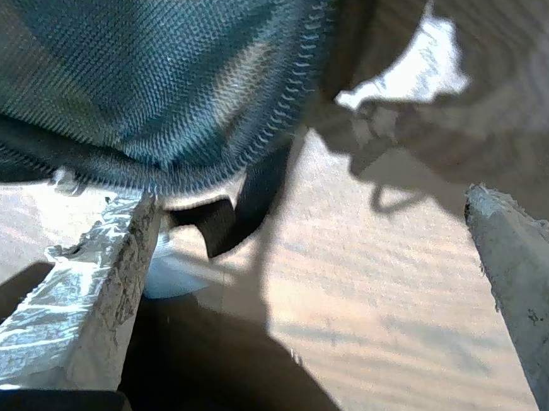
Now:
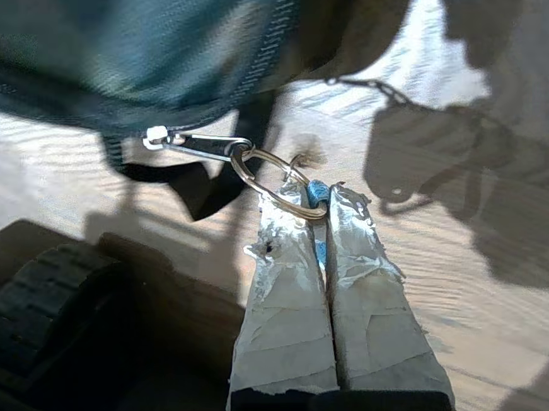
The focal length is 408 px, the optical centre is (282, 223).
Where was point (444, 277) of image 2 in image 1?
[482, 299]
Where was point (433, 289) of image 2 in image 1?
[471, 311]
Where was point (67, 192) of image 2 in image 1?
[84, 233]
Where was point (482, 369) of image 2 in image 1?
[526, 389]
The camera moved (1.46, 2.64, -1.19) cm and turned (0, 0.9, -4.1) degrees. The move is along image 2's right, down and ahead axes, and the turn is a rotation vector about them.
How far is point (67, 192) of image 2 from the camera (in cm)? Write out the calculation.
Match in image 1: (84, 233)
Lens distortion: small
With the camera's turn undone = (84, 233) rotated by (0, -0.9, 4.1) degrees = (76, 219)
Shift in y = 219 − 192 = 27 px
Pixels from centre = 219 − 223 = -4 px
Depth = (focal length × move down − pixels from centre × move ahead) / shift = (408 × 2.64 − (-4) × (-1.19)) / 27 = (1077.12 − 4.76) / 27 = 1072.36 / 27 = 39.7 cm
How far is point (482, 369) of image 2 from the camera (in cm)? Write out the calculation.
Match in image 1: (526, 389)
Lens distortion: small
With the camera's turn undone = (526, 389) rotated by (0, -0.9, 4.1) degrees = (505, 404)
Shift in y = 404 − 369 = 35 px
Pixels from centre = 404 − 223 = 181 px
Depth = (focal length × move down − pixels from centre × move ahead) / shift = (408 × 2.64 − 181 × (-1.19)) / 35 = (1077.12 − (-215.39)) / 35 = 1292.51 / 35 = 36.9 cm
